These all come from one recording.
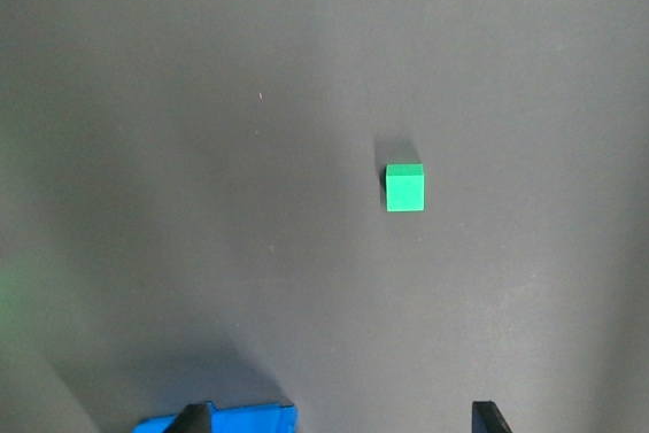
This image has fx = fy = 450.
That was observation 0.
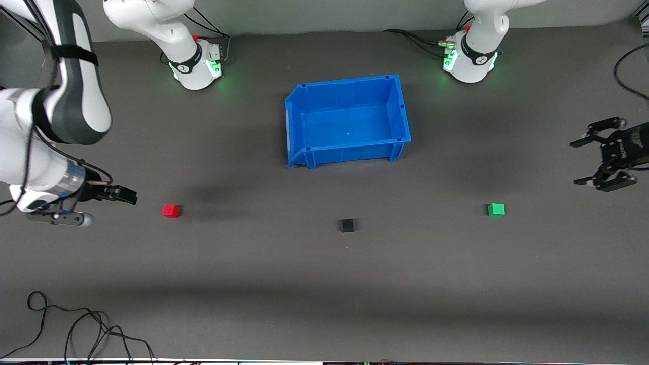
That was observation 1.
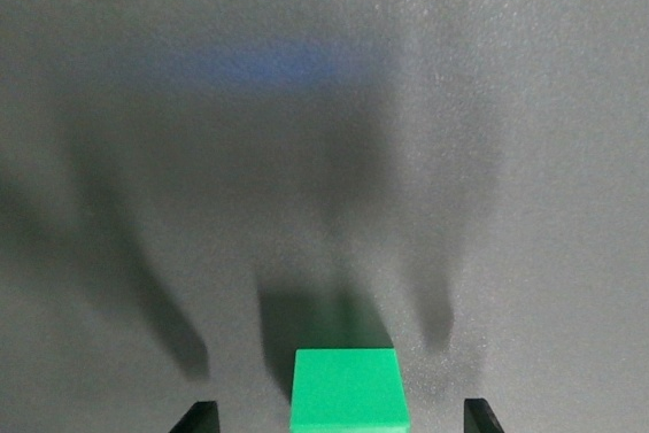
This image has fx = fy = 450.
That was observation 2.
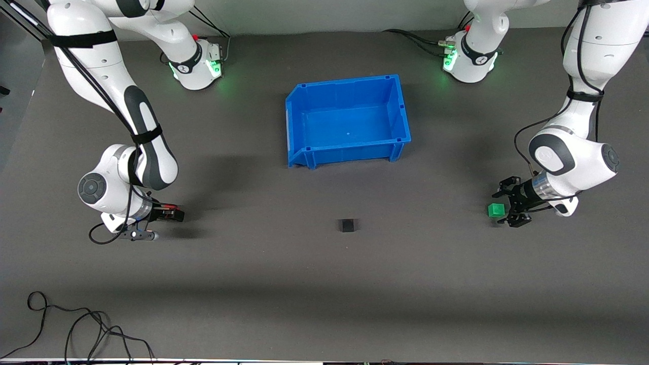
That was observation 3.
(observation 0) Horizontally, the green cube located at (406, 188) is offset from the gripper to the right.
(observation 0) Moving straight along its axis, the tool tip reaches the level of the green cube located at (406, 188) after 25.8 centimeters.
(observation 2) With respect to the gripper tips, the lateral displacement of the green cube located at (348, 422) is 0.4 centimeters right.
